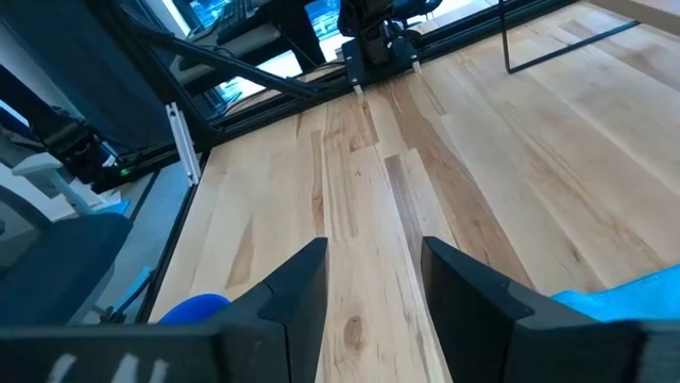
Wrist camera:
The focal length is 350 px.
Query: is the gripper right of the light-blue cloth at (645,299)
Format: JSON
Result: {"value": false}
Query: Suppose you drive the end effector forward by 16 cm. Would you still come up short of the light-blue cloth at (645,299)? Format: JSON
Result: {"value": false}
